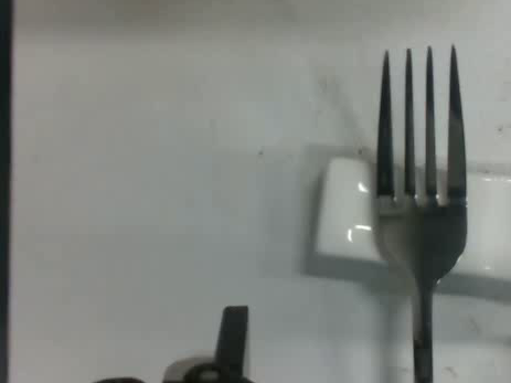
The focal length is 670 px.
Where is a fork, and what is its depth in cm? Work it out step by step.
Position in the image: (421, 232)
Edge pixels: (380, 237), (466, 237)
Span in pixels = 466 − 380 = 86 px
Actual span ≈ 2.6 cm
Depth = focal length × actual span ÷ span in pixels = 670 × 2.6 ÷ 86 = 20.3 cm
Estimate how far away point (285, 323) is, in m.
0.23
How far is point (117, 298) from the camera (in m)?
0.24
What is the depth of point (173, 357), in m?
0.23
